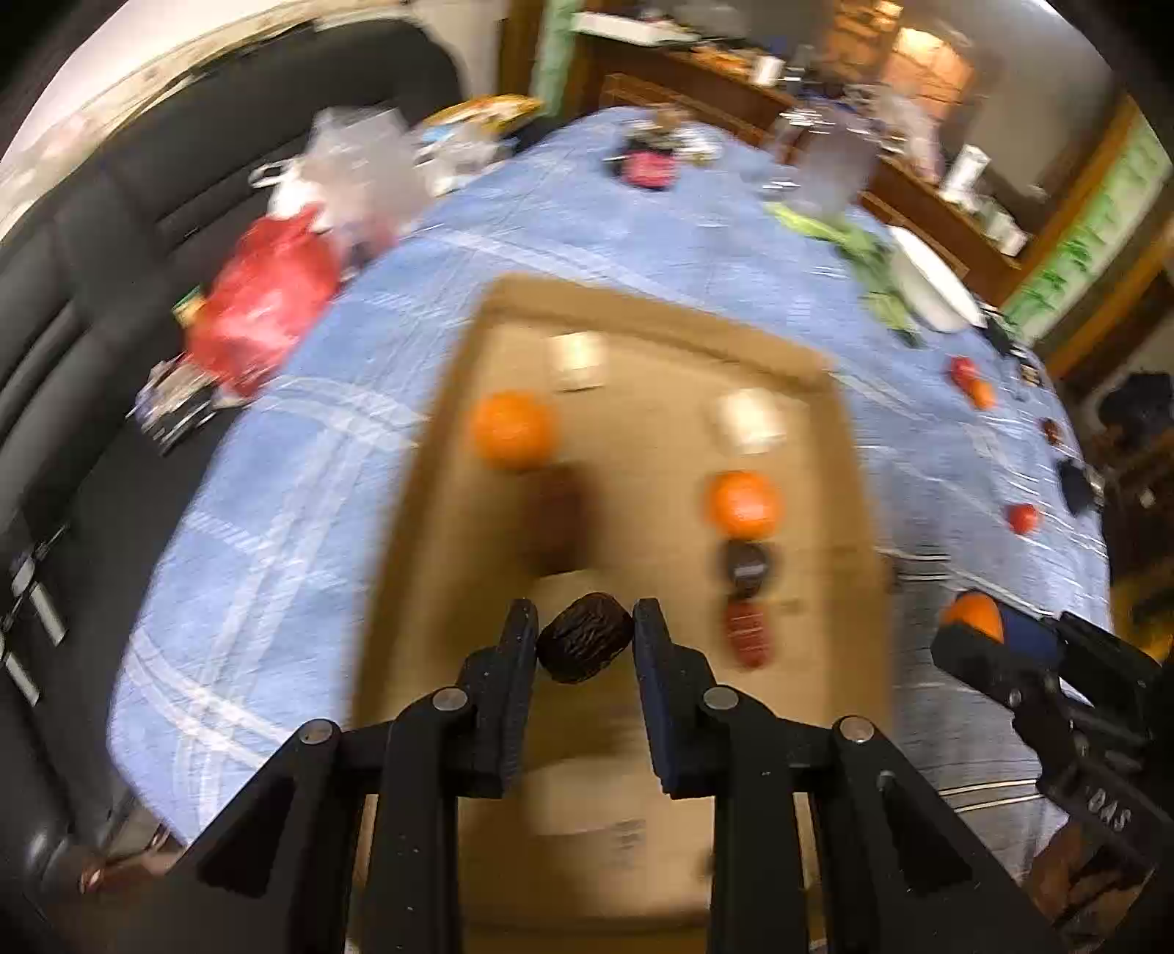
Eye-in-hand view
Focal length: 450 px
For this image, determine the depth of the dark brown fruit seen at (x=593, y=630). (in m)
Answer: Approx. 0.116 m
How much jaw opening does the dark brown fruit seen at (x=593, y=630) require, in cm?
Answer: Approx. 1.9 cm
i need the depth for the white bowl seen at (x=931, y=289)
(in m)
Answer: Approx. 0.325 m
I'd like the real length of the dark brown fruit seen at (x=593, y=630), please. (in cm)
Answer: Approx. 2.7 cm
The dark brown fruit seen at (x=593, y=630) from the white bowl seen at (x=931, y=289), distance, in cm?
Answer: Approx. 47.9 cm
